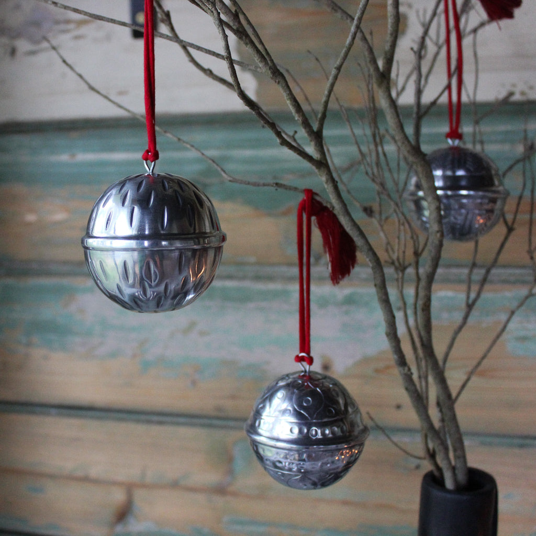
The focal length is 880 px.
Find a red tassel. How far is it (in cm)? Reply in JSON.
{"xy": [334, 242], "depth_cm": 47.2}
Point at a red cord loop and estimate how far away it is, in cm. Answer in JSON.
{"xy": [305, 276], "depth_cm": 50.1}
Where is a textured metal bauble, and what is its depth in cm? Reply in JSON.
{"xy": [153, 243], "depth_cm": 40.7}
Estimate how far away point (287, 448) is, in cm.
45.7
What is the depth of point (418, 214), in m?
0.53
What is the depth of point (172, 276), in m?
0.41
